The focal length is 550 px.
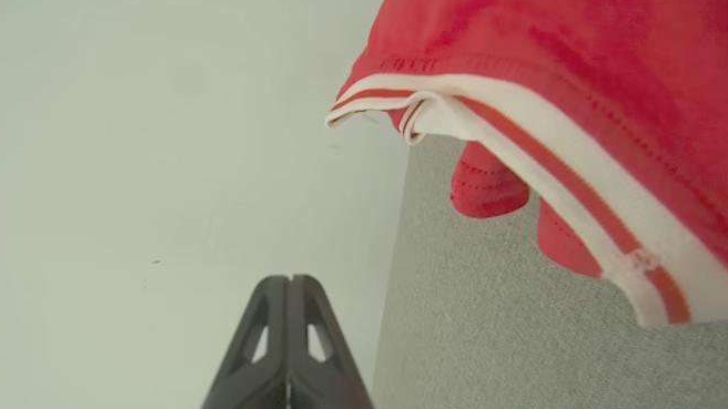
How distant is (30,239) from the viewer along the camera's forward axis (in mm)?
577

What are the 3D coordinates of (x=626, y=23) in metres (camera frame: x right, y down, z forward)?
(0.049, -0.034, 0.109)

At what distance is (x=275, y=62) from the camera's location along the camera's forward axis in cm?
55.7

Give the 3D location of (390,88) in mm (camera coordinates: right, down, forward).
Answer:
(8, -37, 176)

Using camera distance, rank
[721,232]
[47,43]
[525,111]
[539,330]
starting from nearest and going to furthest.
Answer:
[721,232] → [525,111] → [539,330] → [47,43]

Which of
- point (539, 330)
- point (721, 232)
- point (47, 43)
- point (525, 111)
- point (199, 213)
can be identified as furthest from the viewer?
point (199, 213)

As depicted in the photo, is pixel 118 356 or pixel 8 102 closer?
pixel 8 102

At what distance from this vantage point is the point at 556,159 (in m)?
0.113

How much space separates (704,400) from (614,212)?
8.7 cm

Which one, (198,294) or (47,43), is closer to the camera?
(47,43)

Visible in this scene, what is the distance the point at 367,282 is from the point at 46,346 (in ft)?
1.358

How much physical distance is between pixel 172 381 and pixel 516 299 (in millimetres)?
587

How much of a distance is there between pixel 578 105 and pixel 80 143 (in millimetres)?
562

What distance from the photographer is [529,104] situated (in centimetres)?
11.9

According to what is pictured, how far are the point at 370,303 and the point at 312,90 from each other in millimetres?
285

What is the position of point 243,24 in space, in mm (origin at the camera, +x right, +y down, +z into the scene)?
(-119, -177, 535)

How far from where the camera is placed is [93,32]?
513 millimetres

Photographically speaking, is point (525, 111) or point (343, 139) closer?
point (525, 111)

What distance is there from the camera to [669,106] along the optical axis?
102mm

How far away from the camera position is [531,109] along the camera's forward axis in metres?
0.119

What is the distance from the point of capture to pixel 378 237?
667mm

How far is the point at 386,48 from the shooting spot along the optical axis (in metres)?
0.186

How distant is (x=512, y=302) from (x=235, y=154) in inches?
16.16
